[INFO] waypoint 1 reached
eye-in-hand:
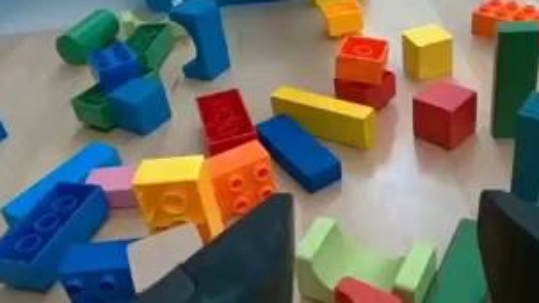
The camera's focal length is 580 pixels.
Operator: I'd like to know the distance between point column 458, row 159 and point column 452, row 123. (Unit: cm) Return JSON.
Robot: {"result_cm": 2.2}
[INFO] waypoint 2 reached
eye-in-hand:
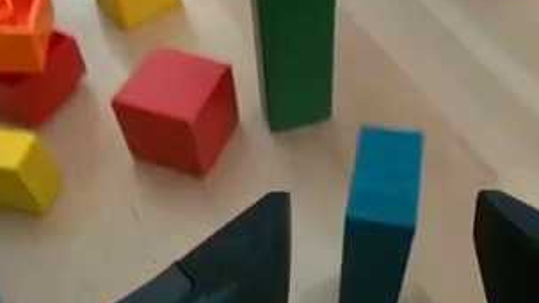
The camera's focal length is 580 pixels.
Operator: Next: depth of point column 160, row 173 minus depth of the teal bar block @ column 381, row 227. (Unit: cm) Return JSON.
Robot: {"result_cm": 10.0}
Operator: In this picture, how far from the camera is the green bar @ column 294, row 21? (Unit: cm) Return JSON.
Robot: {"result_cm": 17.7}
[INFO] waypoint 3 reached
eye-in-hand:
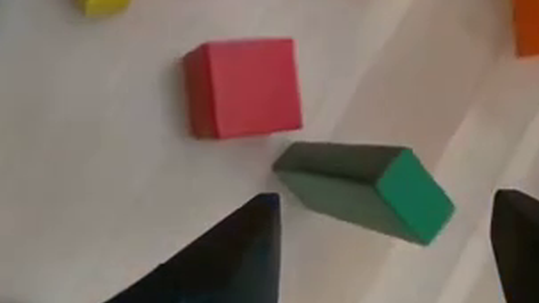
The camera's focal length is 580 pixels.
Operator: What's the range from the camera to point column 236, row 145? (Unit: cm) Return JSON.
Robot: {"result_cm": 21.2}
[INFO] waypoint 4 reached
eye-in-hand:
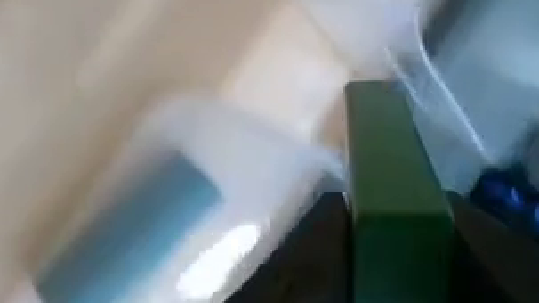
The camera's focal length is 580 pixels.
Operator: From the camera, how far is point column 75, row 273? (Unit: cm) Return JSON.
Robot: {"result_cm": 21.4}
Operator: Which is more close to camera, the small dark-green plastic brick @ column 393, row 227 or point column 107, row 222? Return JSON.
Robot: {"result": "small dark-green plastic brick @ column 393, row 227"}
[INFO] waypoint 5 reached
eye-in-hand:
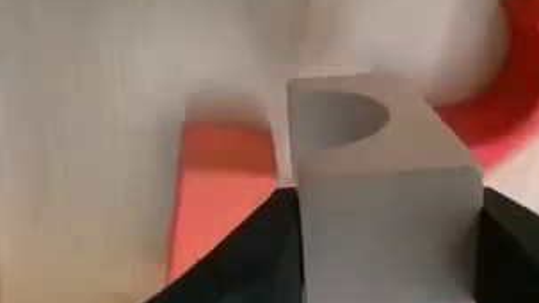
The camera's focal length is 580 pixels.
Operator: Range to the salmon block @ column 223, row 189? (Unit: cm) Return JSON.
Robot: {"result_cm": 17.3}
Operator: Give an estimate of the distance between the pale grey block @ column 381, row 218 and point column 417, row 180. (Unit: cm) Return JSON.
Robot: {"result_cm": 0.8}
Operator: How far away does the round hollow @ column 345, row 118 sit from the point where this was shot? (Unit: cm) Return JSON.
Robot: {"result_cm": 13.9}
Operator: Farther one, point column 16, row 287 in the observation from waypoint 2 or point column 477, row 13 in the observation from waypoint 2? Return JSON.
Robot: {"result": "point column 477, row 13 in the observation from waypoint 2"}
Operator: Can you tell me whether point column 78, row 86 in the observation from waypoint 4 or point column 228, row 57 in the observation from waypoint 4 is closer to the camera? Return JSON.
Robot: {"result": "point column 78, row 86 in the observation from waypoint 4"}
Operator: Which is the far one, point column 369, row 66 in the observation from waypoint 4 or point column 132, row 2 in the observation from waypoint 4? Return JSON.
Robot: {"result": "point column 369, row 66 in the observation from waypoint 4"}
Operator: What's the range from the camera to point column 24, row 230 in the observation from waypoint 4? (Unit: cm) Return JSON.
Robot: {"result_cm": 21.7}
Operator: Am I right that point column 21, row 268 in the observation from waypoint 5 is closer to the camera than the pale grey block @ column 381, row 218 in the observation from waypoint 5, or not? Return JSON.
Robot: {"result": false}
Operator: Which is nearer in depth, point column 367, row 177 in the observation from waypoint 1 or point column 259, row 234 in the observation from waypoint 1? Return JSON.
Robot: {"result": "point column 259, row 234 in the observation from waypoint 1"}
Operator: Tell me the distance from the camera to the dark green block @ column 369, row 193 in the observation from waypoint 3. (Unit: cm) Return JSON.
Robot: {"result_cm": 15.3}
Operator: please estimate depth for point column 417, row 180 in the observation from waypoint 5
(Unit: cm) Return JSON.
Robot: {"result_cm": 8.8}
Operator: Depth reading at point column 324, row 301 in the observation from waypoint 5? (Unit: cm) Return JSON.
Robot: {"result_cm": 9.6}
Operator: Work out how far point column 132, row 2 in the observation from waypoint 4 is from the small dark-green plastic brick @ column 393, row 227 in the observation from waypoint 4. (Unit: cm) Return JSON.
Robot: {"result_cm": 14.8}
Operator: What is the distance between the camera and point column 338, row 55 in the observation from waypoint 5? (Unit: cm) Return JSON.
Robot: {"result_cm": 18.6}
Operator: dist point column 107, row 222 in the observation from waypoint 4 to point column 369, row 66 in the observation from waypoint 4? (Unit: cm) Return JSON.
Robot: {"result_cm": 15.7}
